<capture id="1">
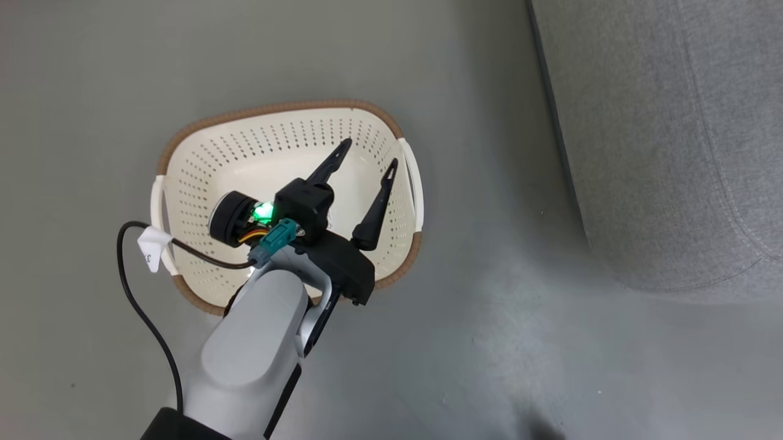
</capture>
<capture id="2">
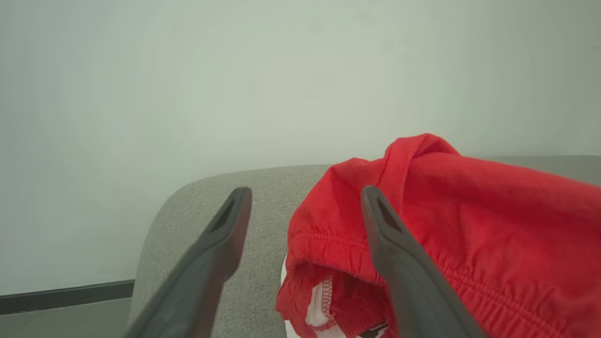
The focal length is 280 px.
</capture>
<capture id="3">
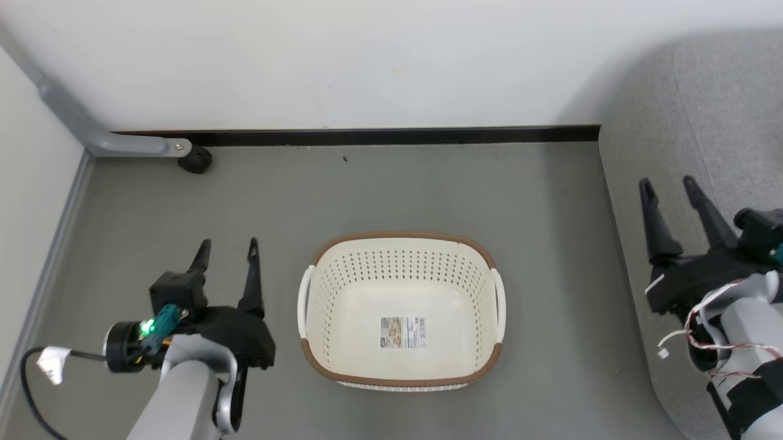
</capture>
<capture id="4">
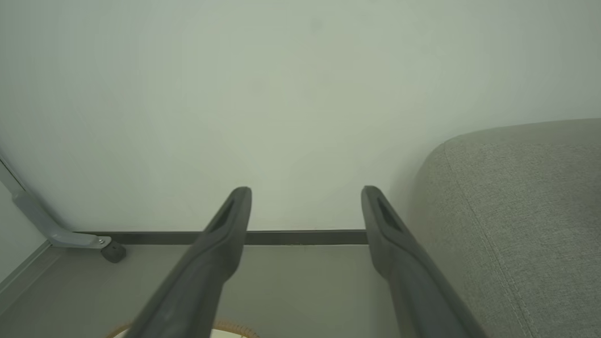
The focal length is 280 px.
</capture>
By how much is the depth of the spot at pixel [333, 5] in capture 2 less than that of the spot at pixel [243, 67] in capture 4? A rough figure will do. 131mm.
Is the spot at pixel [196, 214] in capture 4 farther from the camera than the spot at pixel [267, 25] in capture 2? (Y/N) Y.
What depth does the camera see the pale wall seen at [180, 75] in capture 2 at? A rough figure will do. ~376mm.
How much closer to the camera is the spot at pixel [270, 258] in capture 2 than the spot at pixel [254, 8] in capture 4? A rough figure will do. 197mm.
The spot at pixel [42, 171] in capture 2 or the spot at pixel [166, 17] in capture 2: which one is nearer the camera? The spot at pixel [166, 17] in capture 2.
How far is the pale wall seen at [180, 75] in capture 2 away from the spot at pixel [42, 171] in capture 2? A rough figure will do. ~246mm.
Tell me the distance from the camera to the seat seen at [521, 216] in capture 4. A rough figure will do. ~250mm.
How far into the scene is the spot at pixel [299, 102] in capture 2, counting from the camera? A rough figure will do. ~427mm.
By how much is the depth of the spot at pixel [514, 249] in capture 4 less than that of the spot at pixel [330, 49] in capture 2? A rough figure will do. 161mm.
